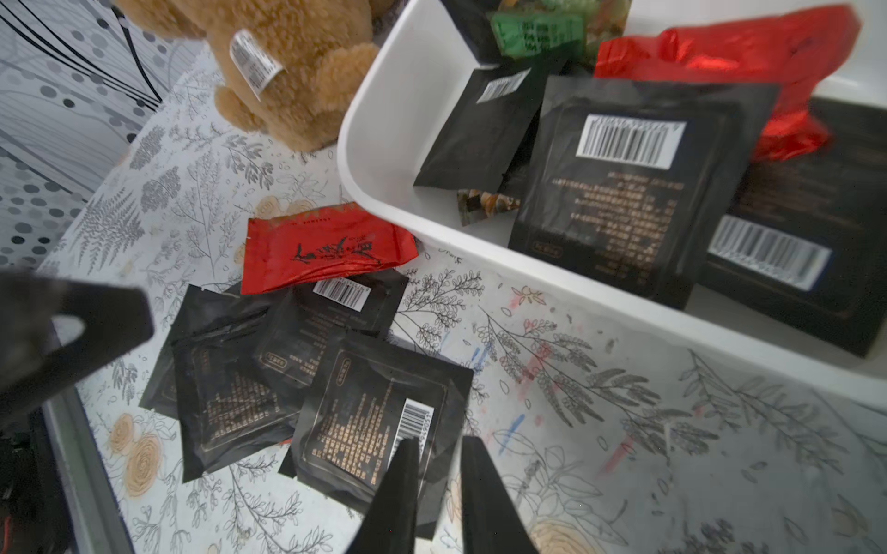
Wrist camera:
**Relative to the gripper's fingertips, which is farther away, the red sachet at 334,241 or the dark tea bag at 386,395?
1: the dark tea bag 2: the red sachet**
2

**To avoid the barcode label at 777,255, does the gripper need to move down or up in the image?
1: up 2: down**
2

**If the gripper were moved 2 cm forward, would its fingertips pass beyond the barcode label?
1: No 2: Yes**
1

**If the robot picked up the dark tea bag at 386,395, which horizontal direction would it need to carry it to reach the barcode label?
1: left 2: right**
2

